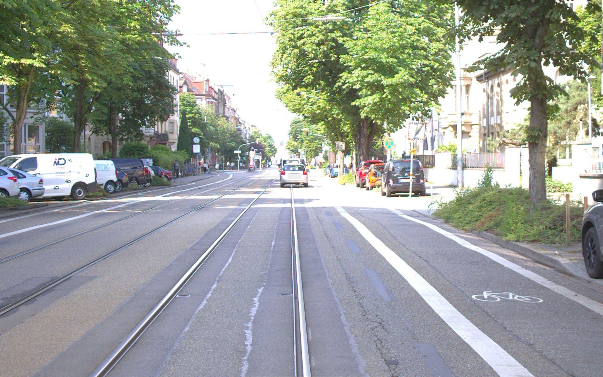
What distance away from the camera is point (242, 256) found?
18639 millimetres

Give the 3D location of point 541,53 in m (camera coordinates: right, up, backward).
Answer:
(5.05, 2.73, -22.48)

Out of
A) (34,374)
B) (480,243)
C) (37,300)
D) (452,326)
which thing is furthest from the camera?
(480,243)

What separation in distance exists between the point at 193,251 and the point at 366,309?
25.5 feet

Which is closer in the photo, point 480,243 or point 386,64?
point 480,243

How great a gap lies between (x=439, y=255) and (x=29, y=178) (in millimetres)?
23157

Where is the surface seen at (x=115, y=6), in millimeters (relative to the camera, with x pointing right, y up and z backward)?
(-7792, 7511, -45635)

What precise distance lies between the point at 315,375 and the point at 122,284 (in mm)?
6557

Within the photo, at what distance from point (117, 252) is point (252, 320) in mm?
8779

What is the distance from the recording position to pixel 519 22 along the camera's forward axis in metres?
22.1

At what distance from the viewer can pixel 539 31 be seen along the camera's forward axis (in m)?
22.2

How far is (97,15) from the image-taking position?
153 ft

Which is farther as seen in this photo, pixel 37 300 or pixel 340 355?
pixel 37 300

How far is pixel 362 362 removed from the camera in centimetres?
848

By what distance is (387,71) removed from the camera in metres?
54.5

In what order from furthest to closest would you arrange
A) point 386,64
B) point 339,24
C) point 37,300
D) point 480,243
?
point 339,24 > point 386,64 > point 480,243 > point 37,300

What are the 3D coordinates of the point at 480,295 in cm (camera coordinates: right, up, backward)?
(224, -137, -1337)

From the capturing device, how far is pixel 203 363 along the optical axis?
8.44 meters

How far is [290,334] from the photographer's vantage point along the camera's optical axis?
9.95 metres

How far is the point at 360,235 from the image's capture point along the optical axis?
77.2 ft

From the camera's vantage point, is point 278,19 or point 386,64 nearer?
point 386,64

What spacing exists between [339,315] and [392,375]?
126 inches

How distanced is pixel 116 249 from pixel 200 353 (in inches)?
449
